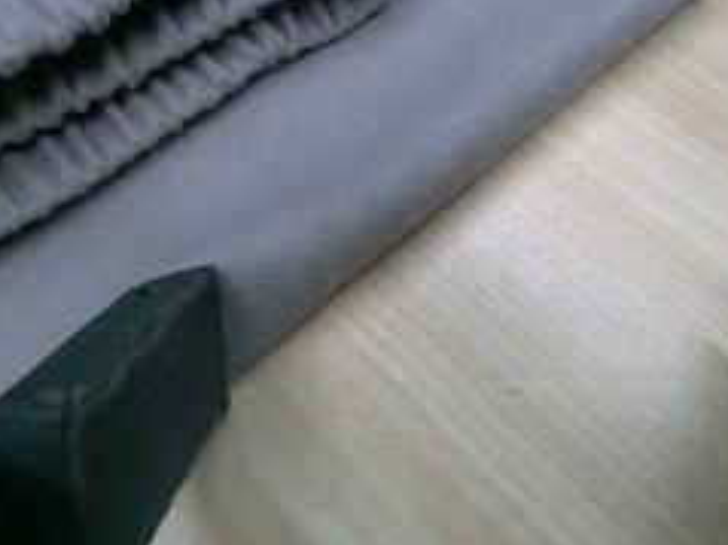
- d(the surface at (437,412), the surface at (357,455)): 13 millimetres
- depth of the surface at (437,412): 98 millimetres
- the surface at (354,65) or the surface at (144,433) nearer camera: the surface at (144,433)
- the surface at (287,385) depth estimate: 92 millimetres
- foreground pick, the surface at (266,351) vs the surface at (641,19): the surface at (266,351)
